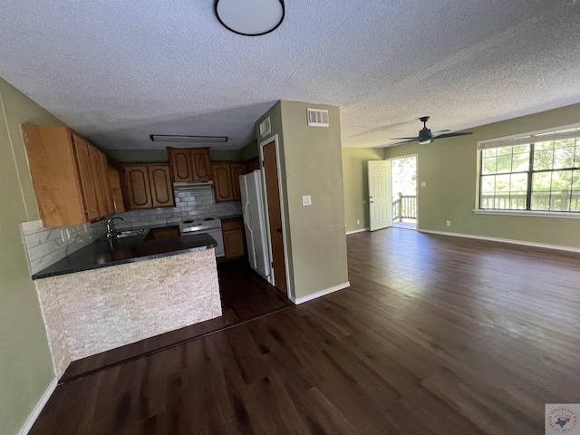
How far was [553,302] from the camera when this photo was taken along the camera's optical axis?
242 cm

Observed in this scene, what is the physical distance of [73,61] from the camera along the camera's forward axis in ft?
5.06

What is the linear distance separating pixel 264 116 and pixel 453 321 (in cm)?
312

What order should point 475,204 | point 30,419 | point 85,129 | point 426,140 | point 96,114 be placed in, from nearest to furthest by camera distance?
1. point 30,419
2. point 96,114
3. point 85,129
4. point 426,140
5. point 475,204

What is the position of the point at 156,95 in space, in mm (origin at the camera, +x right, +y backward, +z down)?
(-1281, -2162, -1168)

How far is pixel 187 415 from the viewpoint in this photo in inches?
57.8

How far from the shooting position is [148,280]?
2.25 m

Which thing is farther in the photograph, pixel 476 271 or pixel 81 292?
pixel 476 271

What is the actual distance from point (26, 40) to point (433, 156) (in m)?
6.66

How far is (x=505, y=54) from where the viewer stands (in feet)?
6.29

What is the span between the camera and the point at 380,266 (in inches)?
150

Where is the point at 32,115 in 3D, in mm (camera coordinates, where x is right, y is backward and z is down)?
(-2326, -2035, -920)

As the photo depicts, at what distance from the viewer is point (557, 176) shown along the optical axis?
13.0ft

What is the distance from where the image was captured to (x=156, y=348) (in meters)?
2.14

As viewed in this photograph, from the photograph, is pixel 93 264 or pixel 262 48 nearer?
pixel 262 48

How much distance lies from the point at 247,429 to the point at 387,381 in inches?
38.8

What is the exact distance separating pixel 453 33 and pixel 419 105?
5.27 feet

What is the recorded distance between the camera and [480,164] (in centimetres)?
488

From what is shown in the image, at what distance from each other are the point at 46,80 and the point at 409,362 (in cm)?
358

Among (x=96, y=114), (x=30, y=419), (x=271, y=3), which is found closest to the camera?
(x=271, y=3)

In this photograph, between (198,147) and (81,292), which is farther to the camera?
(198,147)

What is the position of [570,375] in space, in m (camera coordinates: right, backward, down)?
(1.92, -1.54, 1.08)

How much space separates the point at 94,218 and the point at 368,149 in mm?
6366
